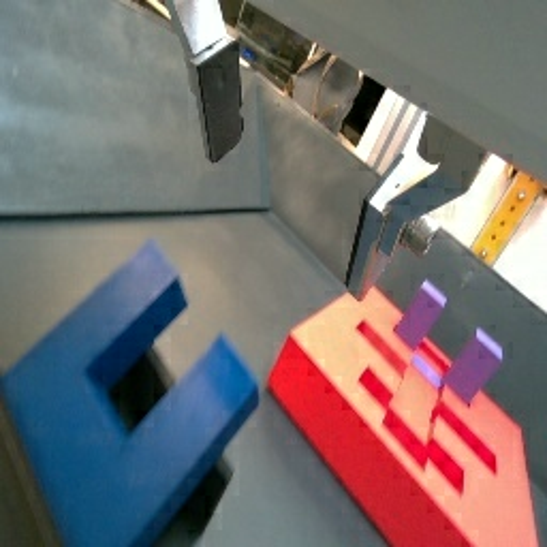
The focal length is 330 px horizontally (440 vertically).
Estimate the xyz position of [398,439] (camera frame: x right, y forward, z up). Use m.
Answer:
(0.125, 0.316, -0.119)

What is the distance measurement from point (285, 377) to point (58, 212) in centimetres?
25.2

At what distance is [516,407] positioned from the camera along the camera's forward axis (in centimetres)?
45.9

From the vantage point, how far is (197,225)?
0.464 m

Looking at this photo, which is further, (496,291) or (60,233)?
(496,291)

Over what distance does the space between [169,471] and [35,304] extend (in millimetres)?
174

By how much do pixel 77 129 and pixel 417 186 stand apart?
0.367 m

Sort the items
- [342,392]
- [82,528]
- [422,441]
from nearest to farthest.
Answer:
[82,528] → [342,392] → [422,441]

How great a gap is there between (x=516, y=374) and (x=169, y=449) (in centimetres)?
49.7

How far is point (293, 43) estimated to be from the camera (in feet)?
8.309

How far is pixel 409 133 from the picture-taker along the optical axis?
0.607 metres

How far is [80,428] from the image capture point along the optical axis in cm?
16.5

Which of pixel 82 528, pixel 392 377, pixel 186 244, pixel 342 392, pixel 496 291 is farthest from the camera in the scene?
pixel 496 291

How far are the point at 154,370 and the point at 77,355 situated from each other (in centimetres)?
4.5

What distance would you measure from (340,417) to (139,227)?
10.80 inches

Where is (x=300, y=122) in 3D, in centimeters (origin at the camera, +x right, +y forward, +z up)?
(6.1, 62.0, 21.0)

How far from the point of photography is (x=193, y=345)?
1.021ft

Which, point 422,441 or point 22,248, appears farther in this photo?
point 422,441

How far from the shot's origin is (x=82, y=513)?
5.89 inches

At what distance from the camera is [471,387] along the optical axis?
0.372 metres

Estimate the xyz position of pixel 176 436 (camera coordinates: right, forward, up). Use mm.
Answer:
(-45, 162, -60)

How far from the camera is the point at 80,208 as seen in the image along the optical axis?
1.130 feet

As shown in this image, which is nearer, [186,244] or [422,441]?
[422,441]
